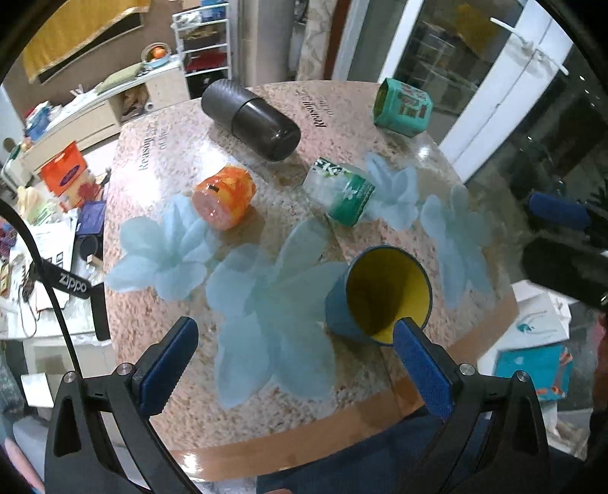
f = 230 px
Find a dark grey cylinder. Give the pixel, then the depth in inches.
(251,120), 11 inches
Tell me the distance from the viewpoint to the pink speckled table seen at (266,410). [inches]
8 inches
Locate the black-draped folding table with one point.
No black-draped folding table in view, so I can't say.
